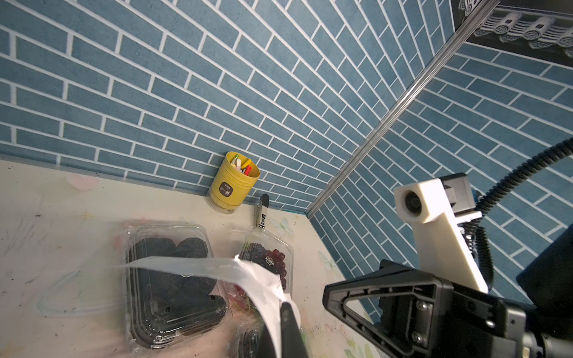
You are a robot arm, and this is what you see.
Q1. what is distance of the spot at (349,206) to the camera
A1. 90.8 cm

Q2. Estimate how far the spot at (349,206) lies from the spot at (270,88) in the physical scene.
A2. 59.1 cm

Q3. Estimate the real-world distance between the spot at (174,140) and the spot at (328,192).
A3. 69.8 cm

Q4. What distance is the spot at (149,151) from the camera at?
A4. 52.2 cm

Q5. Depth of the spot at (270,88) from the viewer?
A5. 55.6 cm

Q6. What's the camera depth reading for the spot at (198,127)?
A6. 53.5 cm

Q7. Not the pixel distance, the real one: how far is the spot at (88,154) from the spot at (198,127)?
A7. 24.8 cm

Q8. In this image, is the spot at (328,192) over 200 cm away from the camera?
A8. no

